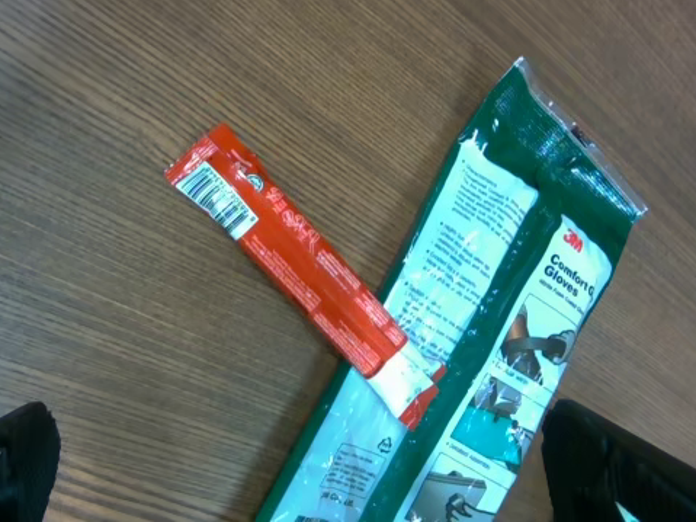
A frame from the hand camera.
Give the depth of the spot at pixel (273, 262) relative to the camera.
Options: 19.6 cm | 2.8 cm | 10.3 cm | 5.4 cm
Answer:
19.6 cm
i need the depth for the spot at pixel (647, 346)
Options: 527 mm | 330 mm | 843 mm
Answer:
330 mm
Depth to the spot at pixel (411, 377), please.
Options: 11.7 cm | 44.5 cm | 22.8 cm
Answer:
22.8 cm
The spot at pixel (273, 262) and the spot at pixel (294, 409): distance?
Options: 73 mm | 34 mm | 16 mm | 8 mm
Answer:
73 mm
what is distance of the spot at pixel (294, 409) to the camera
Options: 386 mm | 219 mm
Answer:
219 mm
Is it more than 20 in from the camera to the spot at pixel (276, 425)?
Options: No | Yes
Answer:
No
